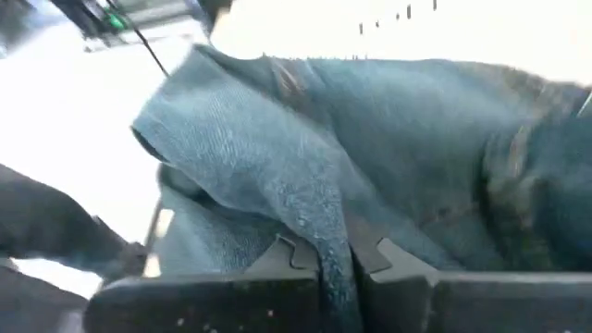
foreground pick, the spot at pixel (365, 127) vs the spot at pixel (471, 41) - The spot at pixel (365, 127)
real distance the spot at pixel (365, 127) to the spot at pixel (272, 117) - 6.5 cm
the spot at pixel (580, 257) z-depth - 12.4 cm
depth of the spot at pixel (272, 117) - 11.1 cm
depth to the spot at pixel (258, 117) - 10.9 cm
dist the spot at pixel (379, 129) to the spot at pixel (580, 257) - 10.0 cm
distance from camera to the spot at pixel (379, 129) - 15.8 cm
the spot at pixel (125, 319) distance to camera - 3.7 cm
